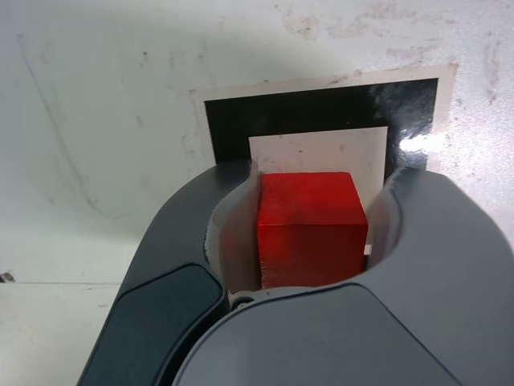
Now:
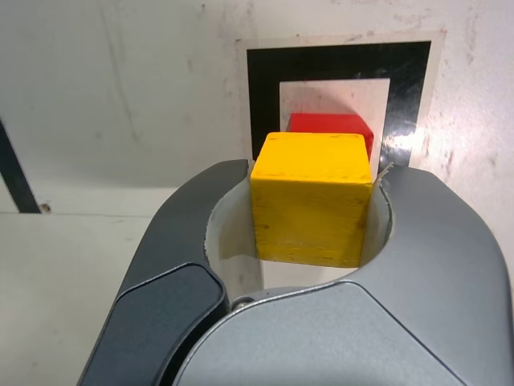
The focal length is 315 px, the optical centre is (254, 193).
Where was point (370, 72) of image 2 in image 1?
[361, 120]
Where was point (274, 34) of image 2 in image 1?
[236, 82]
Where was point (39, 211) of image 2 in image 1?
[3, 280]
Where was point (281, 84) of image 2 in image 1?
[251, 139]
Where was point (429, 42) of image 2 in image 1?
[435, 79]
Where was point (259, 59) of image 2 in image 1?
[220, 112]
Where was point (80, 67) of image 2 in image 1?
[16, 131]
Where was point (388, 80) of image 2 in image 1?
[385, 128]
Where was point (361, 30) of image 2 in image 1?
[346, 70]
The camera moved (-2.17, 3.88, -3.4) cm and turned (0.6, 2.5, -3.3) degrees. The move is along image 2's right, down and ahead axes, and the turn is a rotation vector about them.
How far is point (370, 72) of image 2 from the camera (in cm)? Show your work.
In image 1: (361, 120)
Lens distortion: small
With the camera's turn undone = (361, 120) rotated by (-0.6, -2.5, 3.3) degrees = (350, 130)
Disparity in y = 130 - 72 = 58 px
Pixels from centre = 130 - 193 = -63 px
Depth = (focal length * move down - pixels from centre * move ahead) / disparity = (315 * 3.88 - (-63) * (-3.4)) / 58 = (1222.2 - 214.2) / 58 = 1008 / 58 = 17.4 cm
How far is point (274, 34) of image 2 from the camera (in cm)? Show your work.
In image 1: (236, 82)
Lens distortion: small
With the camera's turn undone = (236, 82) rotated by (-0.6, -2.5, 3.3) degrees = (229, 84)
Disparity in y = 84 - 34 = 50 px
Pixels from centre = 84 - 193 = -109 px
Depth = (focal length * move down - pixels from centre * move ahead) / disparity = (315 * 3.88 - (-109) * (-3.4)) / 50 = (1222.2 - 370.6) / 50 = 851.6 / 50 = 17.0 cm
